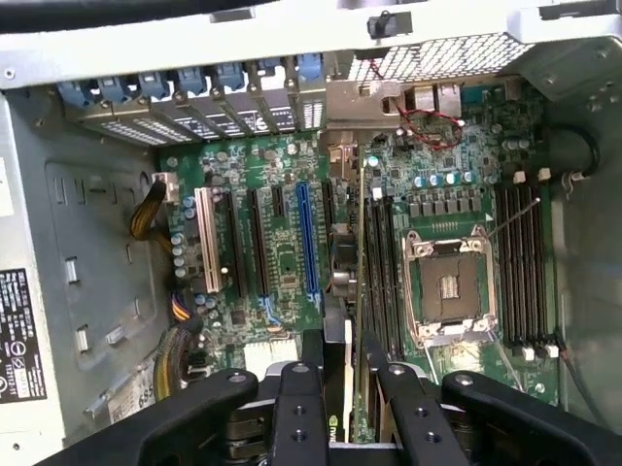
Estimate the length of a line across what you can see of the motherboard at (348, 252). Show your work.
Real size ≈ 31.9 cm
Edges: (173, 261), (551, 242)
Size in the image = √((551 - 173)² + (261 - 242)²) = 378 px
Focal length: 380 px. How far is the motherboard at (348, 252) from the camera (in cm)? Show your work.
Depth = focal length · real size / size in the image = 380 · 31.9 / 378 = 32.1 cm
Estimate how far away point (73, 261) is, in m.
0.21
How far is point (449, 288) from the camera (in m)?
0.32
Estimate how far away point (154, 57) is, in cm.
16.3
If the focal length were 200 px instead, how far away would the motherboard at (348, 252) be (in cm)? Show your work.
Depth = focal length · real size / size in the image = 200 · 31.9 / 378 = 16.9 cm
